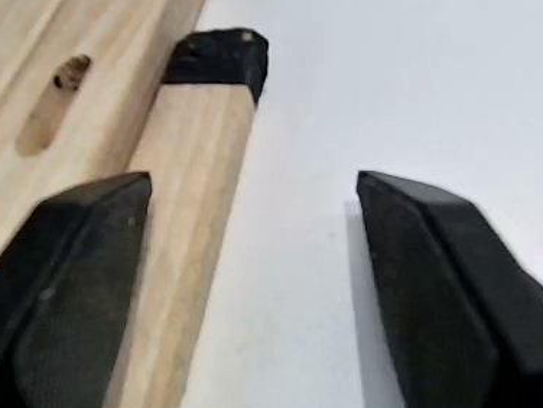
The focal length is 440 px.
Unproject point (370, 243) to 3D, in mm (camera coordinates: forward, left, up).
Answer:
(97, -21, -8)

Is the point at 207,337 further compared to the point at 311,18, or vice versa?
the point at 311,18

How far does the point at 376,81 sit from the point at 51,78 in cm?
8.9

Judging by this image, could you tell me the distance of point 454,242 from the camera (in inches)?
2.64

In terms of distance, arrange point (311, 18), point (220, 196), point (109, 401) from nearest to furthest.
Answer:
point (109, 401) < point (220, 196) < point (311, 18)

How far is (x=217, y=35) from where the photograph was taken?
126 mm

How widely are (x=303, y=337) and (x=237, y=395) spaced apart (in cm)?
1.8

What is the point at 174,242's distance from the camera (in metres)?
0.095

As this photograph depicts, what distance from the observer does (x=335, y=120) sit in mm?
118

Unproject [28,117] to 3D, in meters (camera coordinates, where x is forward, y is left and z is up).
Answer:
(0.106, 0.062, 0.022)

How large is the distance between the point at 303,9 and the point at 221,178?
0.233ft

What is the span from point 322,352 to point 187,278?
3.1cm

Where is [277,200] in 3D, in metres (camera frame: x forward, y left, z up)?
(0.110, -0.002, 0.001)

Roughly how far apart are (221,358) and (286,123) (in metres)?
0.062

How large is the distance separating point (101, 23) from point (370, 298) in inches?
4.02

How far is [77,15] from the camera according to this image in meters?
0.123

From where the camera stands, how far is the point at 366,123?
0.116m

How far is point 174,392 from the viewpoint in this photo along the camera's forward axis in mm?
88

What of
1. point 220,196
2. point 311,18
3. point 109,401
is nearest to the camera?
point 109,401

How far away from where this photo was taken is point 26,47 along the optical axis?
0.120 metres

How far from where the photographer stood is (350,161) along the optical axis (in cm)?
11.2

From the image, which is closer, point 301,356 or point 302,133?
point 301,356
